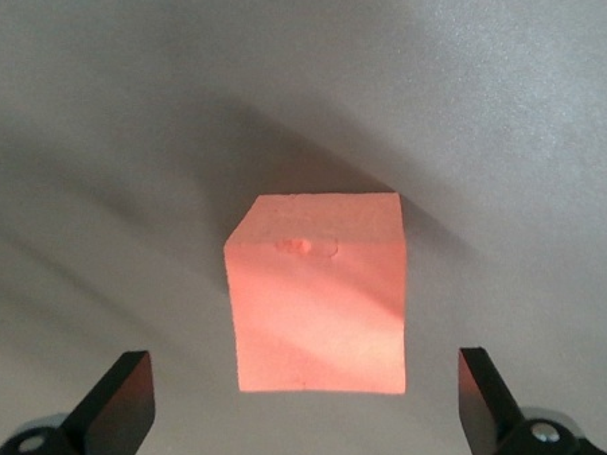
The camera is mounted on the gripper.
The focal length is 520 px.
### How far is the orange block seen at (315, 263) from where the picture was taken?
176 millimeters

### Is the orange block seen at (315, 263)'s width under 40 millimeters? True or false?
false

